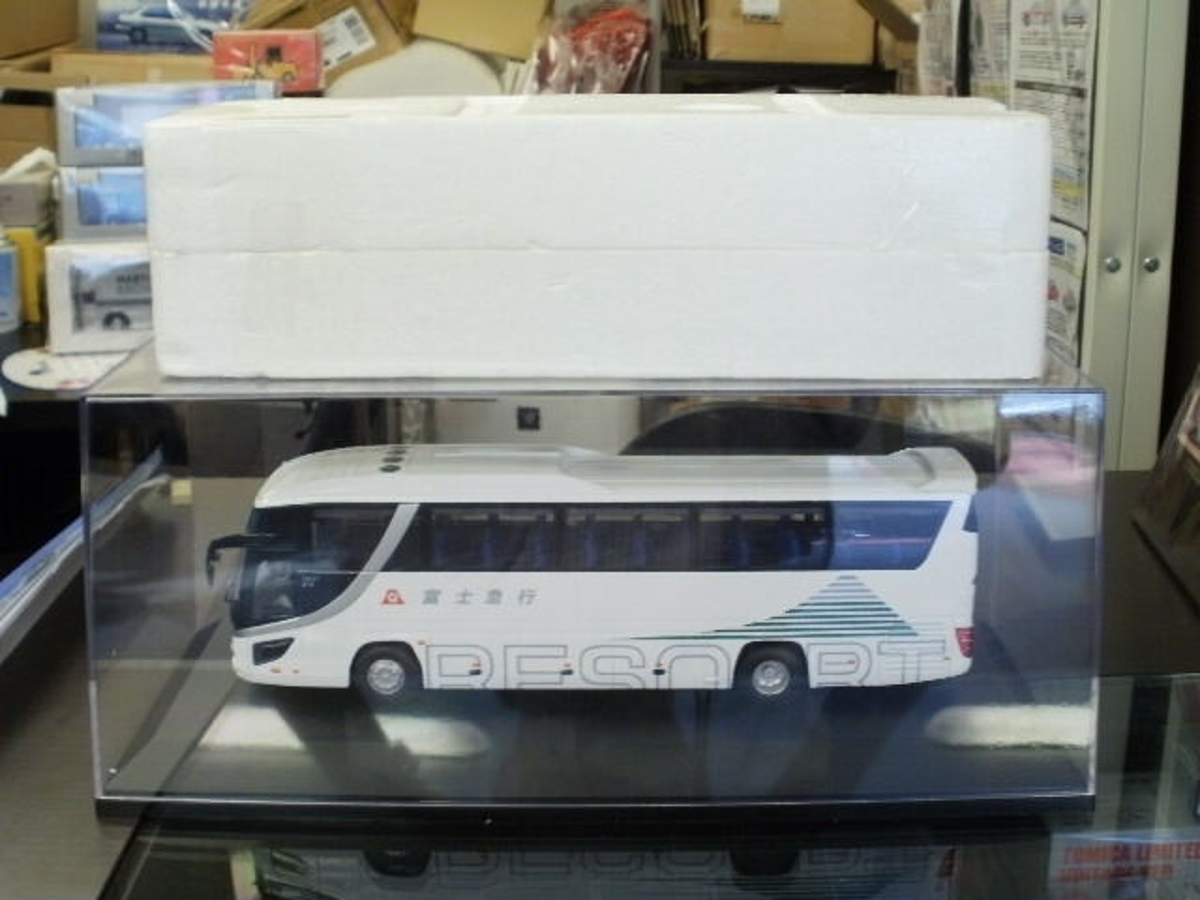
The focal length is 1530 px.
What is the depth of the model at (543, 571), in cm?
59.2
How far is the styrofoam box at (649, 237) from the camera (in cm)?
54.8
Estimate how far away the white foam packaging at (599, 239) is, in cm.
54.8
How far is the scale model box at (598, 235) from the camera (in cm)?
54.8
